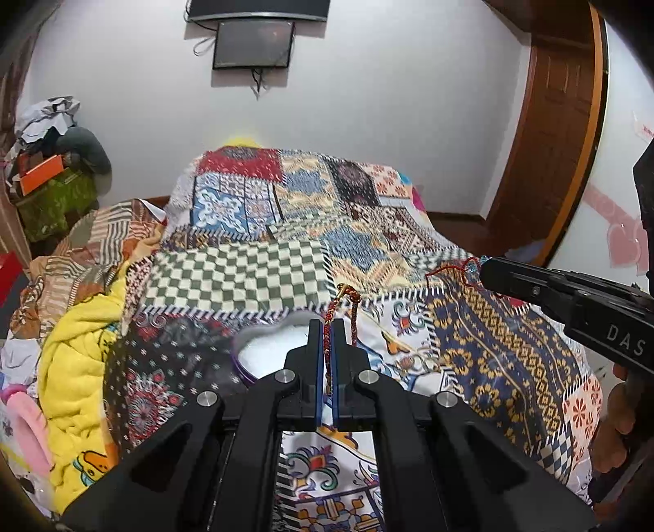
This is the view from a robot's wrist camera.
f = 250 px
### Say the depth of the surface at (151, 278). [meters] Reply in plain English.
0.273 m.

### How far is the surface at (459, 362) away from the surface at (330, 221) (meters)? Reply in plain English.
It comes to 0.352 m.

### How much distance separates the camera from the surface at (366, 389) (meters)? Reply in plain English.
The depth is 0.072 m.

### is the camera less than 0.2 m away from the surface at (330, 221)
no

### Find which of the surface at (459, 362) and the surface at (286, 145) lies farther from the camera. Reply in plain English.
The more distant is the surface at (286, 145).

### whats closer to the camera the surface at (268, 129) or the surface at (144, 410)
Reply in plain English.
The surface at (144, 410), by the look of it.

